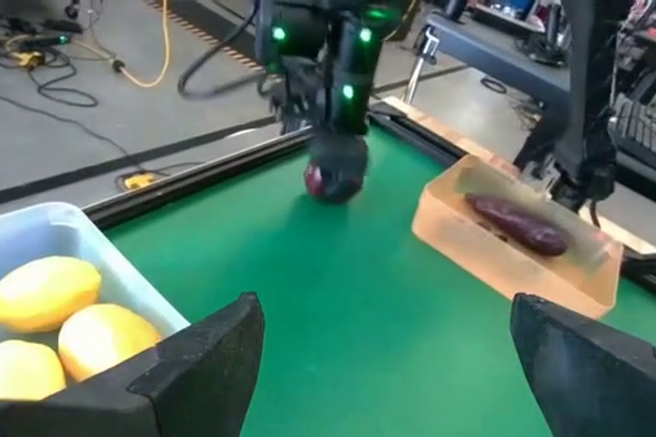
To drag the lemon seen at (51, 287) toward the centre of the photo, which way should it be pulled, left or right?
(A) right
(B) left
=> (A)
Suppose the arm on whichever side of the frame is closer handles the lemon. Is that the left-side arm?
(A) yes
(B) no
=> (A)
